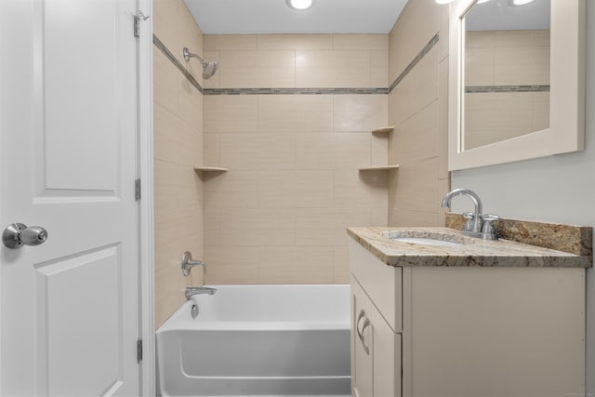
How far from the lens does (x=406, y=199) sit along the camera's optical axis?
6.93 feet

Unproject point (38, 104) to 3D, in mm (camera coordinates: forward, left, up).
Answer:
(913, 748, 271)

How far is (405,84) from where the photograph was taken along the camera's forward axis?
2.10 metres

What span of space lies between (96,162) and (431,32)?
68.9 inches

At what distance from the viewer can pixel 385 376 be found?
2.79 ft

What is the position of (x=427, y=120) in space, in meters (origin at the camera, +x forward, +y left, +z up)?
(1.78, -0.73, 0.44)

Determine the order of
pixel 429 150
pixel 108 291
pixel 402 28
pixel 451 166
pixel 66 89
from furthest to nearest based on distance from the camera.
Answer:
pixel 402 28
pixel 429 150
pixel 451 166
pixel 108 291
pixel 66 89

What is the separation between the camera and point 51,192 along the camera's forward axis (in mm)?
960

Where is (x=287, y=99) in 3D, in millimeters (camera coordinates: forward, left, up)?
(2457, 76, 774)

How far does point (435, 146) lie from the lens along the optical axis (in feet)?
5.49

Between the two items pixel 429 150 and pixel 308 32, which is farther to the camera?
pixel 308 32

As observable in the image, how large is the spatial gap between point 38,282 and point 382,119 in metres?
2.29

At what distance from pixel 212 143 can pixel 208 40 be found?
80cm

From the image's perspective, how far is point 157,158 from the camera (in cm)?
164

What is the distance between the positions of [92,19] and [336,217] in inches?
74.1

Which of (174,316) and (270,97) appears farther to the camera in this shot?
(270,97)

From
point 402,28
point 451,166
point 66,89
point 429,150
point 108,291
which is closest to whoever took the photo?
point 66,89

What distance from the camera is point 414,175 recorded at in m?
1.99

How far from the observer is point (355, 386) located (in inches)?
51.1

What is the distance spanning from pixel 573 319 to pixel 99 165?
5.00ft

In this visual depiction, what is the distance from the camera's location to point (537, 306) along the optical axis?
0.76m

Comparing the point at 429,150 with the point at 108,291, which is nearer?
the point at 108,291

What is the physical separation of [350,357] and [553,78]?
1.31 m
